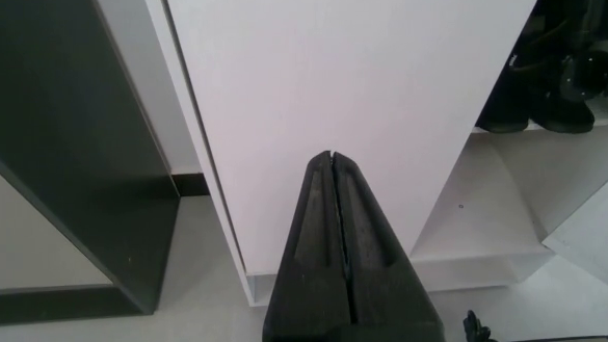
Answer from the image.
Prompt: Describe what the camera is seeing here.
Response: A dark two-fingered gripper points toward a large white panel that looks like a cabinet door. To the right are white shelves with dark items that look like footwear near the top, and to the left is a dark frame or panel standing on a pale grey floor.

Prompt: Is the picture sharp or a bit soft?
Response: It's a bit soft, with fine details slightly blurred.

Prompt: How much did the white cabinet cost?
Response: The photo doesn't show what it cost, so I can't tell.

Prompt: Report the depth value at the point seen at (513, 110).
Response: 374 millimeters

